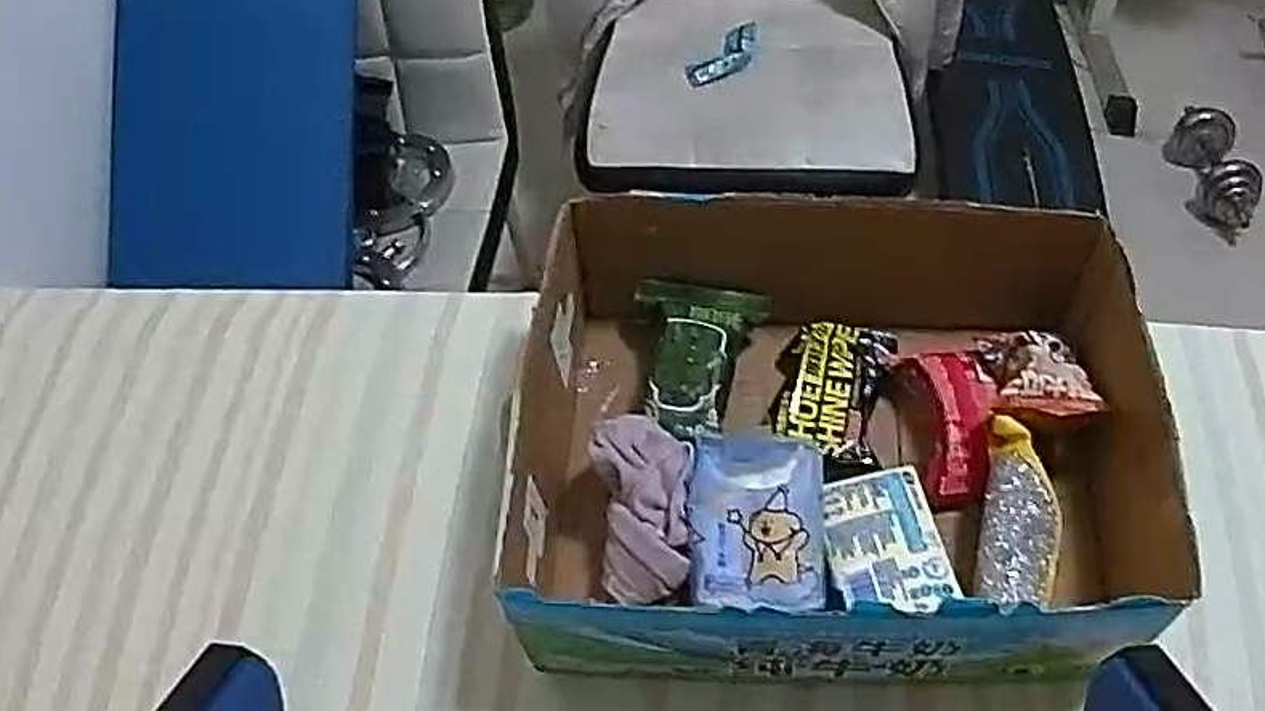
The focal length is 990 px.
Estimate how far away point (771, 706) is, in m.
0.465
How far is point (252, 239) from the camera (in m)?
0.957
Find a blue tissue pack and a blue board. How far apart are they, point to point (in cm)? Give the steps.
Blue tissue pack: at (757, 528), depth ≈ 48.8 cm
Blue board: at (233, 127), depth ≈ 95.0 cm
Offset in the image plane ≈ 60.9 cm
Depth offset = 95.0 - 48.8 = 46.2 cm
Distance = √(offset in the image plane² + depth offset²) = √(60.9² + 46.2²) = 76.4 cm
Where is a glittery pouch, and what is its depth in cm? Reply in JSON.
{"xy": [1022, 524], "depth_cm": 48.4}
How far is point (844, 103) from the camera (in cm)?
118.7
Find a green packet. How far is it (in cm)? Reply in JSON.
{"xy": [698, 352], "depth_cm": 57.0}
